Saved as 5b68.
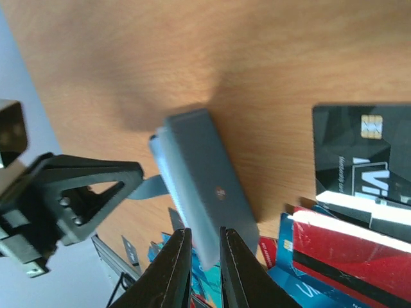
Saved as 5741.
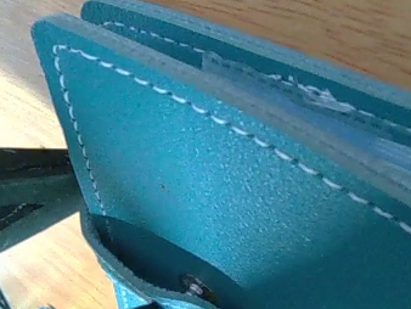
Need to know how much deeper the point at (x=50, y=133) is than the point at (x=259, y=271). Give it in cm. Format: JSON {"result_cm": 6.6}
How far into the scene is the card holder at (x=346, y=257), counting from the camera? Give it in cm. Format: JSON {"result_cm": 5.5}
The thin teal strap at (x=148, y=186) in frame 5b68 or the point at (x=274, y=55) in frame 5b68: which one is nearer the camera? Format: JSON {"result": "point at (x=274, y=55) in frame 5b68"}
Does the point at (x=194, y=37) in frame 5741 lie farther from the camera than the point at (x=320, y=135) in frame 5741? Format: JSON {"result": true}
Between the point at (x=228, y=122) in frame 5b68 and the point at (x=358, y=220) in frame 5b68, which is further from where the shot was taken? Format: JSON {"result": "point at (x=228, y=122) in frame 5b68"}
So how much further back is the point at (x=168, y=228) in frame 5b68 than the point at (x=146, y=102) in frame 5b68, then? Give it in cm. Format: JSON {"result_cm": 8.1}
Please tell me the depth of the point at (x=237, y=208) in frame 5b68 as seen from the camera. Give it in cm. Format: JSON {"result_cm": 18.6}
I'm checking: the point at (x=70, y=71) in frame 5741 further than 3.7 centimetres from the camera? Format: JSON {"result": true}
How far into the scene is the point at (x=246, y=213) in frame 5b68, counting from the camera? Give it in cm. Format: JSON {"result_cm": 19.6}
